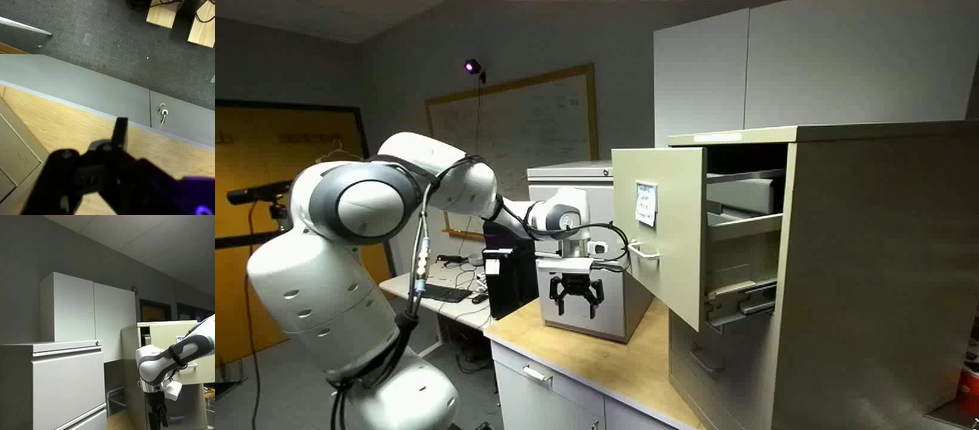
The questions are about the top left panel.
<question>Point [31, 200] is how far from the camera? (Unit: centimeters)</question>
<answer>Somewhere near 8.6 centimeters.</answer>
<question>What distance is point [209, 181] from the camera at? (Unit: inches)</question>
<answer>3.6 inches from the camera.</answer>
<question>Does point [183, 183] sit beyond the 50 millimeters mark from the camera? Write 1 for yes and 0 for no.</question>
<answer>1</answer>
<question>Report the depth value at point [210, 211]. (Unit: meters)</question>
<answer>Its depth is about 0.066 meters.</answer>
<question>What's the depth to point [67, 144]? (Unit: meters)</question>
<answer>Approximately 0.334 meters.</answer>
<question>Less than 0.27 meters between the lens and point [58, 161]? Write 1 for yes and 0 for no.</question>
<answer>1</answer>
